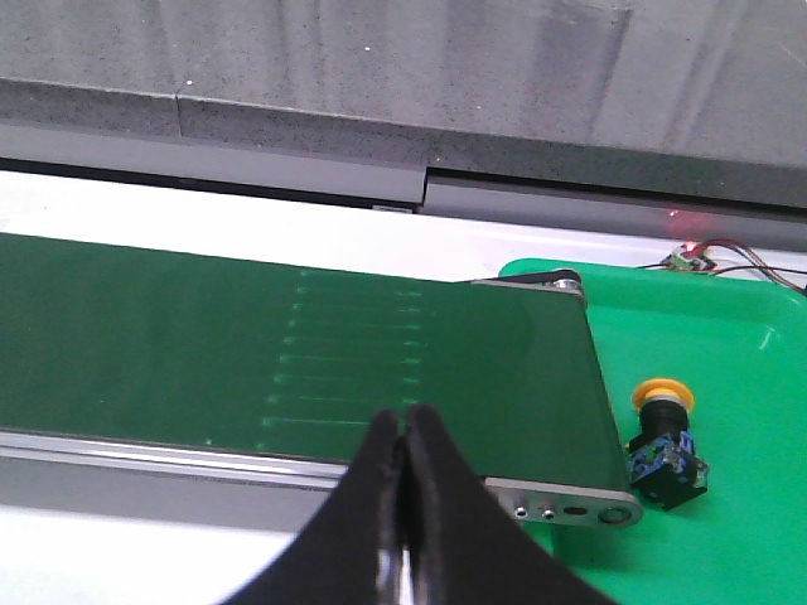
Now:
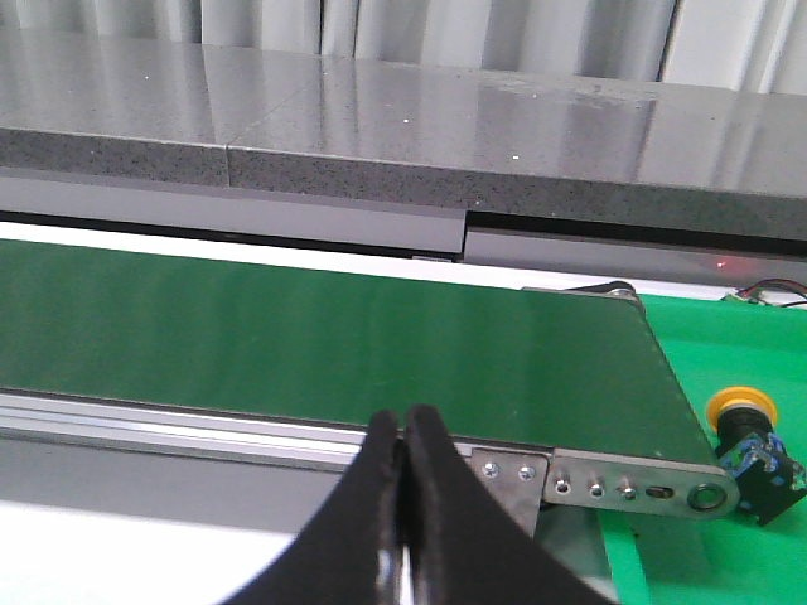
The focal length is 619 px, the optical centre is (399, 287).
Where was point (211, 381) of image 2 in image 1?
[173, 409]
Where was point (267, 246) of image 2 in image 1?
[226, 194]
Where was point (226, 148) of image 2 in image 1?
[175, 97]
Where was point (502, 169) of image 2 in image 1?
[464, 125]
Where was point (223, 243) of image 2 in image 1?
[179, 191]
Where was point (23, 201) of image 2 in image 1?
out of view
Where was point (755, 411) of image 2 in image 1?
[674, 404]
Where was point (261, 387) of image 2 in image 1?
[221, 415]
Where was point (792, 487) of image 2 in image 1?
[694, 485]
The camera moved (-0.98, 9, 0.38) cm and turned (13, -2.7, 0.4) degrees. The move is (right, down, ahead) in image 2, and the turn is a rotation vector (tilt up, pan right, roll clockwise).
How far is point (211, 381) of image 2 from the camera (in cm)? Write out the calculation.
In image 1: (173, 409)
Lens distortion: small
With the camera's turn undone = (173, 409) rotated by (-13, 2.7, -0.4) degrees = (192, 563)
Parallax in y = 563 - 381 = 182 px
Pixels from centre = 563 - 287 = 276 px
Depth = (focal length · move down - pixels from centre · move ahead) / parallax = (619 · 9 - 276 · 0.38) / 182 = (5571 - 104.88) / 182 = 5466.12 / 182 = 30.0 cm
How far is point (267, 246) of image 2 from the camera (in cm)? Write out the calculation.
In image 1: (226, 194)
Lens distortion: small
With the camera's turn undone = (226, 194) rotated by (-13, 2.7, -0.4) degrees = (258, 337)
Parallax in y = 337 - 246 = 91 px
Pixels from centre = 337 - 287 = 50 px
Depth = (focal length · move down - pixels from centre · move ahead) / parallax = (619 · 9 - 50 · 0.38) / 91 = (5571 - 19) / 91 = 5552 / 91 = 61.0 cm
